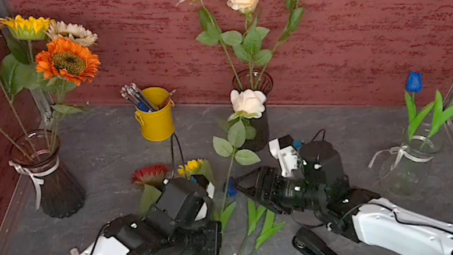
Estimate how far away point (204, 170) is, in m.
1.005
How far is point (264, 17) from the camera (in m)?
1.037
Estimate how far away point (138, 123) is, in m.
1.109
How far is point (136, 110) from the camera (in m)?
1.075
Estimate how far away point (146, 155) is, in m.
1.127
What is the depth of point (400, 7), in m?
1.020
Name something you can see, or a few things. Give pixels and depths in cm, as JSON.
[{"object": "blue tulip in vase", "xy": [414, 80], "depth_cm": 88.2}, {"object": "pink tulip", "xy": [443, 112], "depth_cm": 92.0}, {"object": "cream gerbera flower", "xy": [59, 29], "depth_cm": 79.8}, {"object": "left dark glass vase", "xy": [36, 152], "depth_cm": 90.5}, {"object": "clear glass vase with ribbon", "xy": [410, 161], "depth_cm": 96.4}, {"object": "pens in cup", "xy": [131, 91], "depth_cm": 102.4}]
